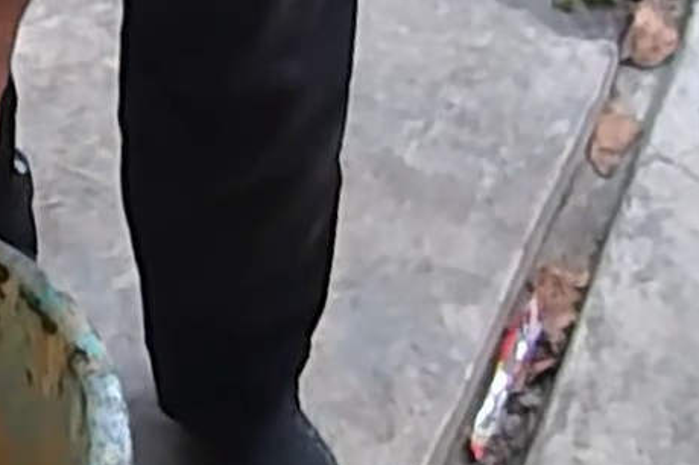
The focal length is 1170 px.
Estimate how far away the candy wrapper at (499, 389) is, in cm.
100.8
